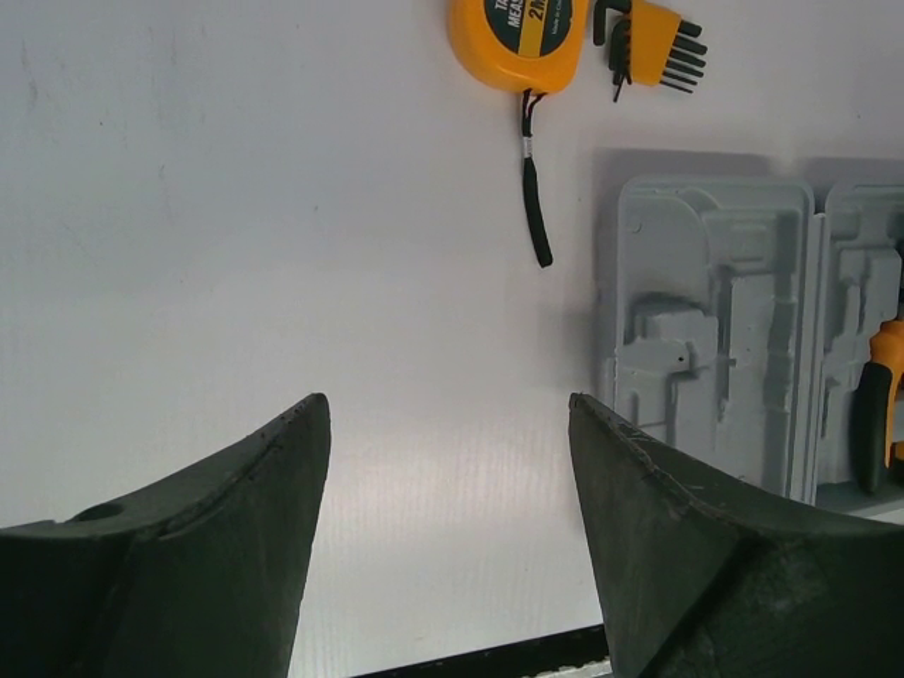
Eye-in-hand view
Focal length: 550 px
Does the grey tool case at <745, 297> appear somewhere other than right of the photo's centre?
No.
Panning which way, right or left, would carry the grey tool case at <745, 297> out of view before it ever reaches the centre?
Left.
